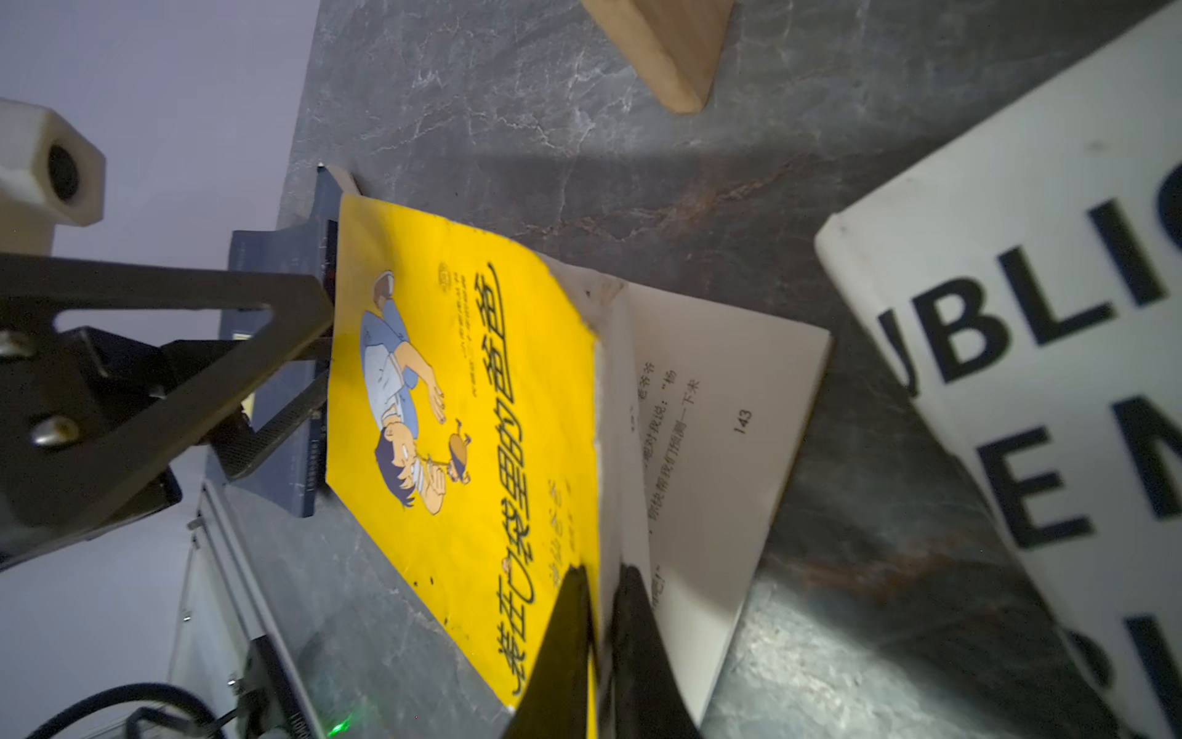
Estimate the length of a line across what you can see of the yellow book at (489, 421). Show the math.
Real size: about 14.2 cm
Edge pixels: (485, 680), (492, 235)
Size in the image = sqrt((492 - 485)^2 + (680 - 235)^2) = 445 px
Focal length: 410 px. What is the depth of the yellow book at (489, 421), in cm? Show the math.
Depth = focal length * real size / size in the image = 410 * 14.2 / 445 = 13.1 cm
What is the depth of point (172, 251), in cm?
36.6
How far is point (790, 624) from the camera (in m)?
0.117
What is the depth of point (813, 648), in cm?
11.3
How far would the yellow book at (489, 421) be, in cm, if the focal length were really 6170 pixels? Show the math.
Depth = focal length * real size / size in the image = 6170 * 14.2 / 445 = 196.9 cm
